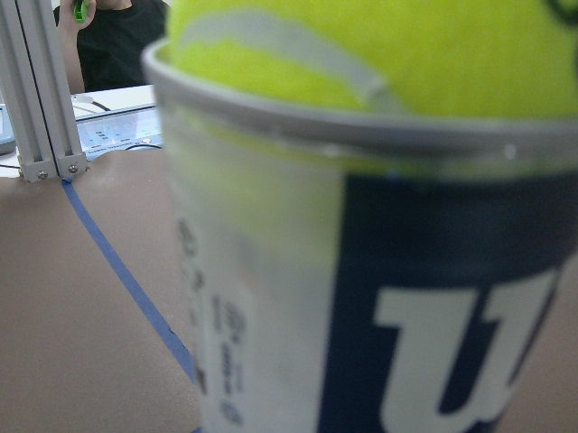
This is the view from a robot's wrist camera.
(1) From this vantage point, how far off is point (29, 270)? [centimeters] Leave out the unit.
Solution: 35.6
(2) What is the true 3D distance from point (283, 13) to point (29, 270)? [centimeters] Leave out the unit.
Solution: 32.2
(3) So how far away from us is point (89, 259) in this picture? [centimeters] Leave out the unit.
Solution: 37.3
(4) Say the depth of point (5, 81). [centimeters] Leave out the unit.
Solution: 42.0
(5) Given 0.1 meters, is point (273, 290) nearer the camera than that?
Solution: No
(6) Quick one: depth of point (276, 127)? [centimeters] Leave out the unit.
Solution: 14.8
